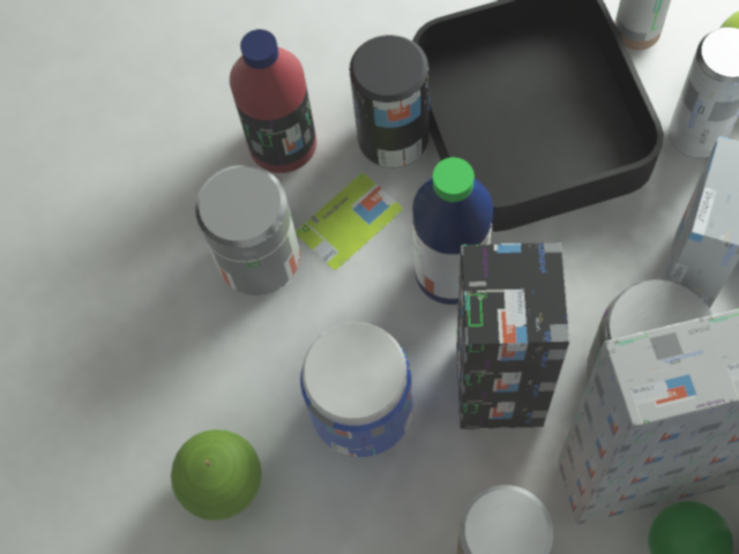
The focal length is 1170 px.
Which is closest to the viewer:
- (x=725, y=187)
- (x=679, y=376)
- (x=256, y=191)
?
(x=679, y=376)

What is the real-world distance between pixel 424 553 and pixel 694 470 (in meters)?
0.228

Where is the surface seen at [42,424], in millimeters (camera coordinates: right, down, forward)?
(-277, 125, 991)

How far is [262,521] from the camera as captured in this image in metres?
0.948

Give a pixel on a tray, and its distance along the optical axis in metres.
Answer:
(539, 105), 1.081 metres

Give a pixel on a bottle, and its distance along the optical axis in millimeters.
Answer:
(273,104), 966 millimeters

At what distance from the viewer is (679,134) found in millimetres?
1034

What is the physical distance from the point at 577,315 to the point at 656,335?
0.317 meters

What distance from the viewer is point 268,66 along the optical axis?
3.090 ft

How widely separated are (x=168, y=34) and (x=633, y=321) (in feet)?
1.781

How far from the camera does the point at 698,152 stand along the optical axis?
1042 mm

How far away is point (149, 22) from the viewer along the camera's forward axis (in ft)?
3.754

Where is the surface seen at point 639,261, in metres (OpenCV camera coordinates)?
(0.236, -0.014, 1.019)

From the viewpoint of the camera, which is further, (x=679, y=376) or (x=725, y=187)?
(x=725, y=187)

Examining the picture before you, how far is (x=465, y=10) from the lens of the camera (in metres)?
1.070

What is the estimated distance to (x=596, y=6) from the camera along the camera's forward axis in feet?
3.524

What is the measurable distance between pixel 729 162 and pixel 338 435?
1.182ft

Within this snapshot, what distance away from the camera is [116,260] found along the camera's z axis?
3.433ft
